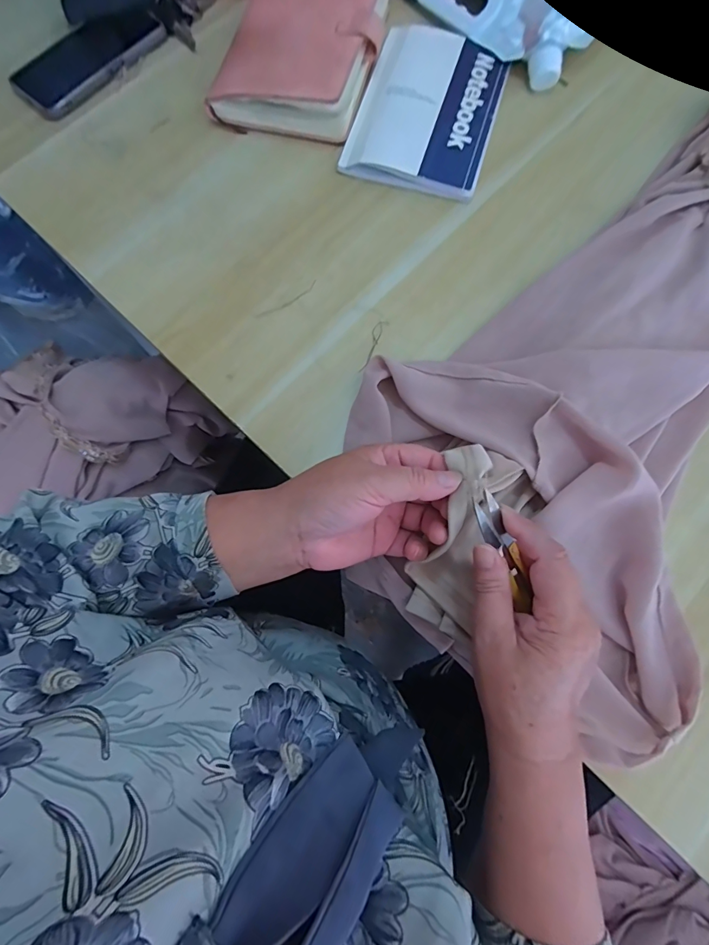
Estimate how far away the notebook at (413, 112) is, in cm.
43.9
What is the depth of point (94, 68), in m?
0.459
